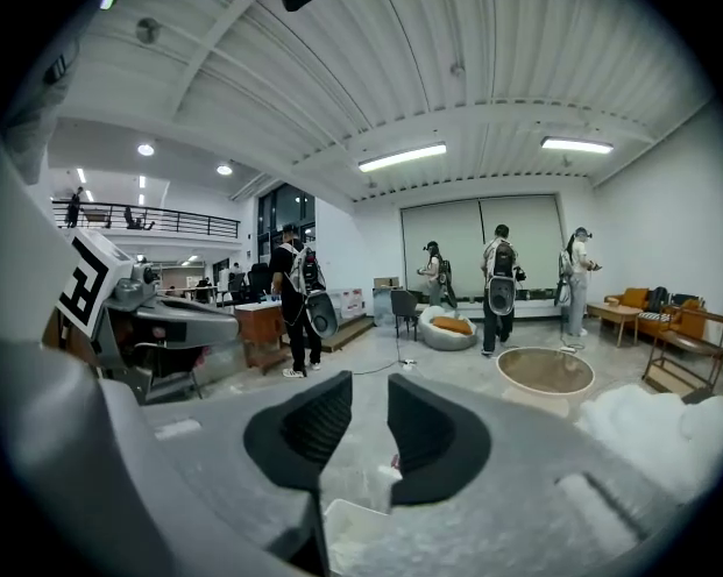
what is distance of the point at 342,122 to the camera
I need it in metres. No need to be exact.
About 1.6 metres.

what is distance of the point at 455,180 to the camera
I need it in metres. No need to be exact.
About 3.0 metres.

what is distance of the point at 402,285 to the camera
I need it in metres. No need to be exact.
About 3.8 metres.

